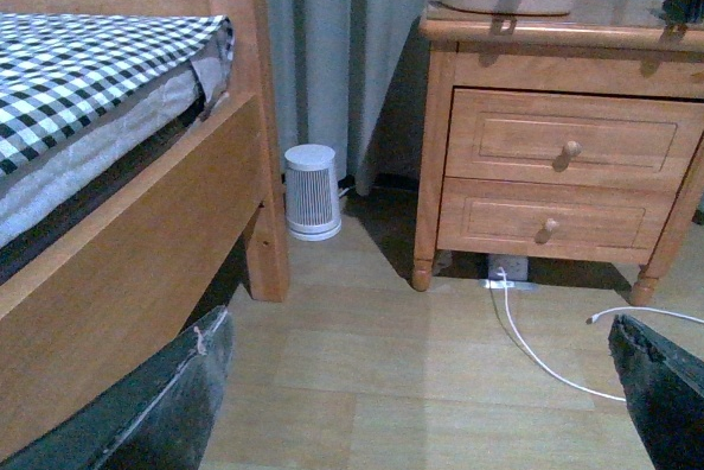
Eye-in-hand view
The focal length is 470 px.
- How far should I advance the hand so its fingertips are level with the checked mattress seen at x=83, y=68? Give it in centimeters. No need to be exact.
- The checked mattress seen at x=83, y=68 is 32 centimeters ahead.
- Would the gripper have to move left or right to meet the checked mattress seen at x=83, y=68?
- Looks like left.
